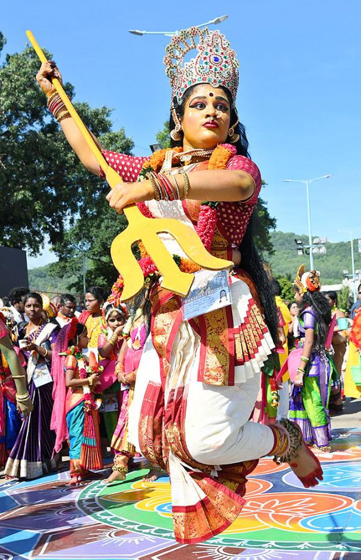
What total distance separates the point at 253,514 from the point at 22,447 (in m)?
2.68

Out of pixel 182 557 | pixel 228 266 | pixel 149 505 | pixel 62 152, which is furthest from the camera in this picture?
pixel 62 152

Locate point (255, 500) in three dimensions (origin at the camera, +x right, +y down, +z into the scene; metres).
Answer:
(0.53, 1.55, 4.34)

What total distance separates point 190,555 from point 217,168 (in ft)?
6.99

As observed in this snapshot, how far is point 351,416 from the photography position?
8.37 meters

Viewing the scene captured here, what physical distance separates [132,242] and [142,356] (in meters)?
0.77

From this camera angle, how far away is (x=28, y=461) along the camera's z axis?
578 centimetres

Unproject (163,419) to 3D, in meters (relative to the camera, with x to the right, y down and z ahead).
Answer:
(-0.07, 0.57, 2.54)

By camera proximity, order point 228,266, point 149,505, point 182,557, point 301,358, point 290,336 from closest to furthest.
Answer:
1. point 228,266
2. point 182,557
3. point 149,505
4. point 301,358
5. point 290,336

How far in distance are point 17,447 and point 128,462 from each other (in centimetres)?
108

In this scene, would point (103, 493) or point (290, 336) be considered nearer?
point (103, 493)

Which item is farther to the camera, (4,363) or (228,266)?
(4,363)

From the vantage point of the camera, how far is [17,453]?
5812mm

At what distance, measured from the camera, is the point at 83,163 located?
2.92 meters

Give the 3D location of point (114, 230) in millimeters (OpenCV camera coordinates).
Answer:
(-3498, -2636, 33000)

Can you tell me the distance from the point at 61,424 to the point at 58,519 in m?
1.48

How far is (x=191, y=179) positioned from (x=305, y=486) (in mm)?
1620

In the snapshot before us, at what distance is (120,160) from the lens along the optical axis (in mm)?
2852

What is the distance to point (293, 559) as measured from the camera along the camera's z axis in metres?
3.18

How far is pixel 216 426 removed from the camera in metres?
2.36

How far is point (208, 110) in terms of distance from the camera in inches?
106

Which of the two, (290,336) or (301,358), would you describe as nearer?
(301,358)

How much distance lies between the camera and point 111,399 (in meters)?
6.25
